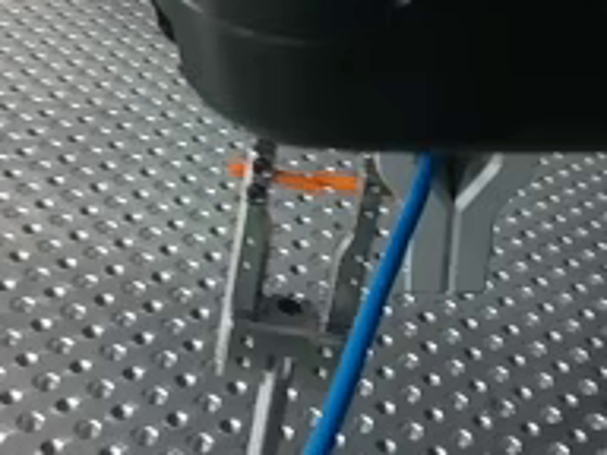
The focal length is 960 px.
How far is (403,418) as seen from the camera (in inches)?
14.98

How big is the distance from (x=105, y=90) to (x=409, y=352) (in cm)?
24.9

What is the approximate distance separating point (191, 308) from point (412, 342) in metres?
0.10

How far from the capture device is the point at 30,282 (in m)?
0.41

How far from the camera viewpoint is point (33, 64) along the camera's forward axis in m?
0.56

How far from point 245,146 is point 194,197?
5.7cm

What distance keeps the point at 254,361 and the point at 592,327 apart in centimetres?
25.9

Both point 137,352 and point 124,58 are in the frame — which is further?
point 124,58

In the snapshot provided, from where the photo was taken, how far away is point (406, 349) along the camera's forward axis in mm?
414

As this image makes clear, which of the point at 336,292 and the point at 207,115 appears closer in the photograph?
the point at 336,292

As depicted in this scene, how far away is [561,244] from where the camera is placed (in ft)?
1.63

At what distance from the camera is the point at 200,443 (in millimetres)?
361

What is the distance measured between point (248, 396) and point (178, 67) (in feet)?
0.89

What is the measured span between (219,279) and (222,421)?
84mm

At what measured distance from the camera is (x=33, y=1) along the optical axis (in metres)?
0.63

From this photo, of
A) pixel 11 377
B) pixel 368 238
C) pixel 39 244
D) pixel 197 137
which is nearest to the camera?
pixel 368 238

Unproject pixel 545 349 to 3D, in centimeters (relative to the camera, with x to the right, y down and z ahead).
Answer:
(11.0, 5.5, 42.9)

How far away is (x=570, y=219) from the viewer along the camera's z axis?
1.703 ft

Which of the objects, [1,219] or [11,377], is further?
[1,219]

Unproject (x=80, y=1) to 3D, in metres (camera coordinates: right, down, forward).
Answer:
(-0.145, -0.148, 0.640)

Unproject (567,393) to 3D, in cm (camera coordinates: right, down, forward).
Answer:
(11.4, 7.2, 40.7)

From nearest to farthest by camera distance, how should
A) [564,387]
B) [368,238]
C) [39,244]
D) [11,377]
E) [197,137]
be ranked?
[368,238], [11,377], [564,387], [39,244], [197,137]

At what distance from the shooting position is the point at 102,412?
36.2 centimetres
